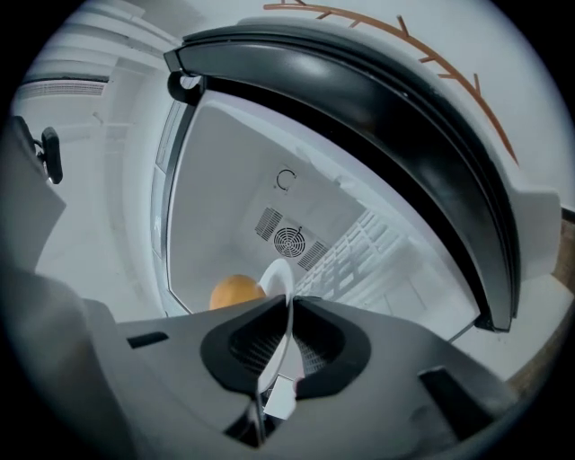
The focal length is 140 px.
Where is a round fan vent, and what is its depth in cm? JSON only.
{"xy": [288, 240], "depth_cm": 32.6}
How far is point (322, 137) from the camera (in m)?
0.074
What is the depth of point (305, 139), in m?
0.079
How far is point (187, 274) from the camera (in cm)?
24.9
